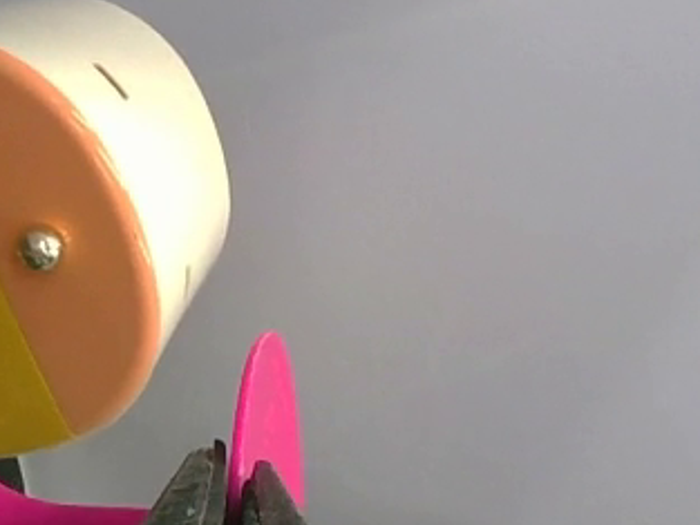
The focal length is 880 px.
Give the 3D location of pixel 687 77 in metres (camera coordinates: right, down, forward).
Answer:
(0.212, -0.115, 0.599)

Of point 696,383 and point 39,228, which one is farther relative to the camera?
point 696,383

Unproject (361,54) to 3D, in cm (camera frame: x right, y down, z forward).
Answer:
(0.6, -14.8, 65.6)

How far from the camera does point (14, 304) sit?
41.9cm

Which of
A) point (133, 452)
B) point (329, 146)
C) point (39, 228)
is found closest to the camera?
point (39, 228)

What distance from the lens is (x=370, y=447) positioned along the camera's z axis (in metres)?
0.65

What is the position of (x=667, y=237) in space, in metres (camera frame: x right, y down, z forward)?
(0.204, -0.014, 0.600)

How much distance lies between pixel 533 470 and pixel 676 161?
225 millimetres

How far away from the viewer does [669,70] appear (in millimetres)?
602

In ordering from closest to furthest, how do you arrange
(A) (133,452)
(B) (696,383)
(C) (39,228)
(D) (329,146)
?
(C) (39,228)
(B) (696,383)
(D) (329,146)
(A) (133,452)

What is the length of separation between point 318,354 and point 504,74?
0.773 ft

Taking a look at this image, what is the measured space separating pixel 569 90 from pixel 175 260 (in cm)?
30.8

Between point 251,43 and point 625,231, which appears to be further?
point 251,43

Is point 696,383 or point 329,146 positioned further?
point 329,146

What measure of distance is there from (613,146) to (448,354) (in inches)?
6.93

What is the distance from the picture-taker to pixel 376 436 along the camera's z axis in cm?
65.2

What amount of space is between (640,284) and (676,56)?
0.15 m

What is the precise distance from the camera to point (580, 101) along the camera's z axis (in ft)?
2.02

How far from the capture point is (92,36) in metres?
0.46

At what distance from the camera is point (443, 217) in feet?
2.10

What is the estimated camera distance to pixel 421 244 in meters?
0.64

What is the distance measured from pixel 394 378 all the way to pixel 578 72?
0.24 meters

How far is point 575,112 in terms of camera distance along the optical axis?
616mm
